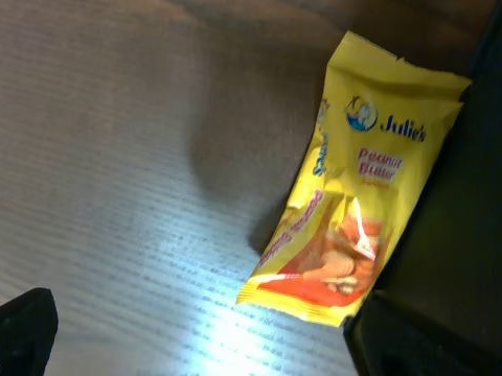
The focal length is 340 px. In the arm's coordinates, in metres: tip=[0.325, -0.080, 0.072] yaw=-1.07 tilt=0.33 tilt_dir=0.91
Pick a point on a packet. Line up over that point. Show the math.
Packet: pixel (389, 106)
Where the gripper would land: (225, 229)
Offset right in the picture ≈ 0.066 m
Offset up in the picture ≈ 0.061 m
Picture right, in the arm's axes = (cos(yaw), sin(yaw)) = (cos(-1.07), sin(-1.07)) = (0.480, -0.877)
Picture up, in the arm's axes = (-sin(yaw), cos(yaw)) = (0.877, 0.480)
Move = offset right × picture right + offset up × picture up = 0.066 × (0.480, -0.877) + 0.061 × (0.877, 0.480) = (0.085, -0.029) m
New position = tip + move = (0.325, -0.080) + (0.085, -0.029) = (0.410, -0.109) m
Length of the move = √(0.085² + (-0.029)²) = 0.090 m
Lined up before moving (within 0.02 m)? 0.090 ≥ 0.02, so no
